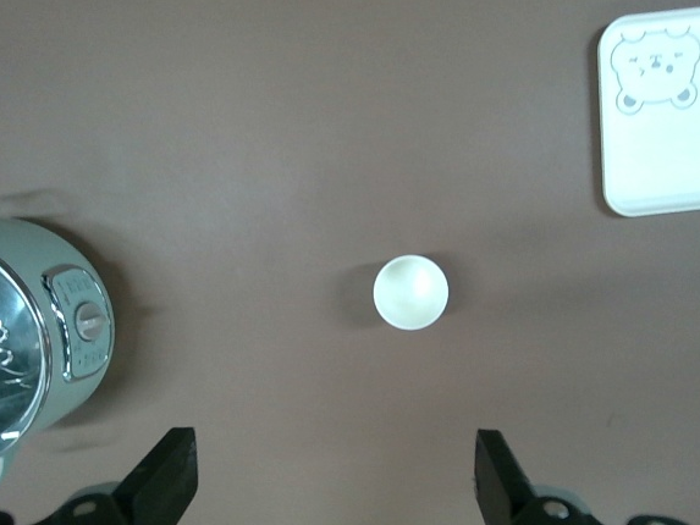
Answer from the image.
Q1. Depth to the surface at [225, 321], please. (Unit: cm) Answer in a sentence.
A1. It's 58.2 cm away.

Q2. Determine the distance from the surface at [555, 119] to the surface at [307, 320]. (Unit: cm) Tell me briefly.
A2. Around 37.6 cm, point to point.

Q3. Along the viewing direction, how far away is the surface at [446, 368]? (Unit: cm) Tell me briefly.
A3. 57.9 cm from the camera.

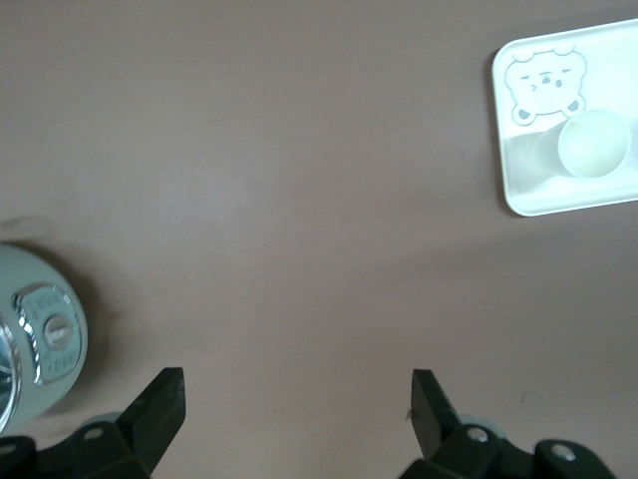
Q4. Depth to the surface at [426, 262], please. (Unit: cm) Answer in a sentence.
A4. It's 52.6 cm away.

Q5. Determine the distance from the surface at [470, 183] to the surface at [399, 78]. (Unit: cm) Tell me briefly.
A5. Around 16.5 cm, point to point.

Q6. Along the viewing direction, how far away is the surface at [458, 81]? (Unit: cm) Tell me briefly.
A6. 49.5 cm from the camera.

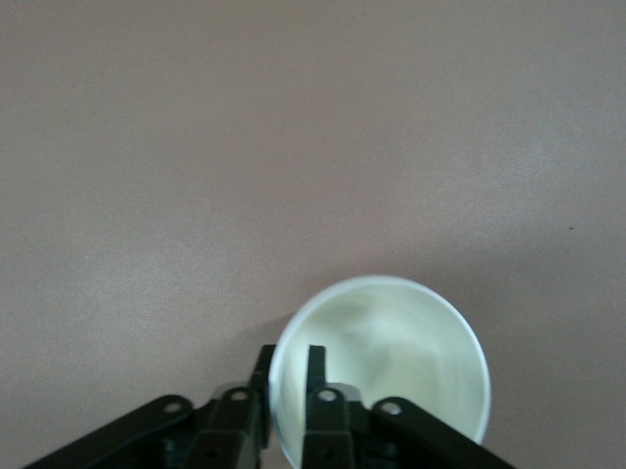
Q7. Depth to the surface at [239, 231], please. (Unit: cm) Answer in a sentence.
A7. It's 22.0 cm away.

Q8. Determine the distance from the surface at [239, 231] to the surface at [354, 49]. (Unit: cm) Tell me briefly.
A8. Around 13.4 cm, point to point.

Q9. Along the viewing direction, how far away is the surface at [515, 391]? (Unit: cm) Tell me briefly.
A9. 21.2 cm from the camera.

